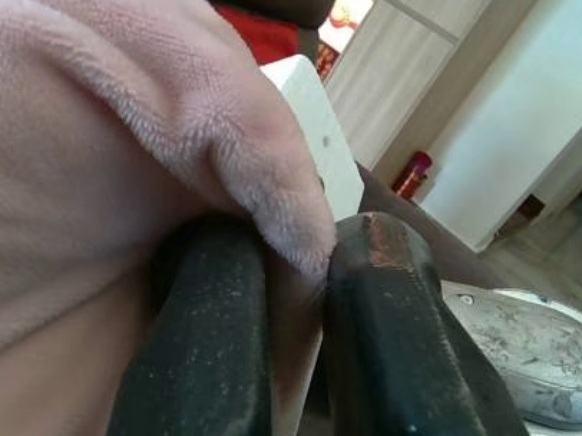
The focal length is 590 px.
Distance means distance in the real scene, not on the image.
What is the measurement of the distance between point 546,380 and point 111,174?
0.14m

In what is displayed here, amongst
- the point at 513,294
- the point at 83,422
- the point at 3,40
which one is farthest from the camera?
the point at 513,294

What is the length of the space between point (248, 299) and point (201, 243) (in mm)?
15

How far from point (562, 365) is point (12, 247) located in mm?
156

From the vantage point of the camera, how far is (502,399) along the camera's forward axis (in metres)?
0.07

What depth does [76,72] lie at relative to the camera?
6.6 cm

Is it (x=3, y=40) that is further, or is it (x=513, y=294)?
(x=513, y=294)

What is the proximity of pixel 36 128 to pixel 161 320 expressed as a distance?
2.7 cm

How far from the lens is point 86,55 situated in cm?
6.6

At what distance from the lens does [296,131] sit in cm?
7.6

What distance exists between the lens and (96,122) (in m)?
0.07

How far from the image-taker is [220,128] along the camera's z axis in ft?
0.23

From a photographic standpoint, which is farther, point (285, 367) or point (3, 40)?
point (285, 367)

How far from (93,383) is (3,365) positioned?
0.045 feet

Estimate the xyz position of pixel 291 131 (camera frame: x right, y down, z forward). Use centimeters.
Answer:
(0.0, -1.1, 7.5)

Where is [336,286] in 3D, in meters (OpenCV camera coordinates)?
(0.006, 0.009, 0.076)

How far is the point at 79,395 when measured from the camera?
0.274 feet

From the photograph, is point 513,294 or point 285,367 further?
point 513,294

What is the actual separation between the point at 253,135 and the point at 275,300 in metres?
0.03

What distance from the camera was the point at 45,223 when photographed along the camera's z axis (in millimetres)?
75

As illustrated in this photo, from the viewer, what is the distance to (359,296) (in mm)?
71

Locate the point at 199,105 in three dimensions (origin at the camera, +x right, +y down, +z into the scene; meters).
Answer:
(-0.011, -0.014, 0.069)

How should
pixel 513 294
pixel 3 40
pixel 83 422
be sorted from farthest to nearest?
1. pixel 513 294
2. pixel 83 422
3. pixel 3 40
